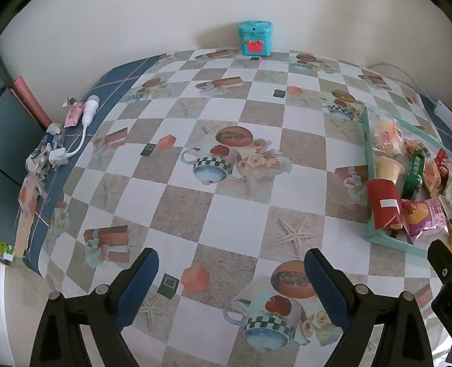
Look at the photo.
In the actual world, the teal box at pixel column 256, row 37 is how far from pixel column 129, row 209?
44.3 cm

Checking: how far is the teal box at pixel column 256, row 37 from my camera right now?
34.5 cm

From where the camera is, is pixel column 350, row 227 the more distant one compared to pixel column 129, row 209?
no

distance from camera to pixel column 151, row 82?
39.7 cm

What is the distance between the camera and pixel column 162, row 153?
26.8 cm

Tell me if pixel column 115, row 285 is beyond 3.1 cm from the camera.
yes

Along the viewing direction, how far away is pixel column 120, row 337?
3.9 cm

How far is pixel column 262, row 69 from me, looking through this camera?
35.7 cm

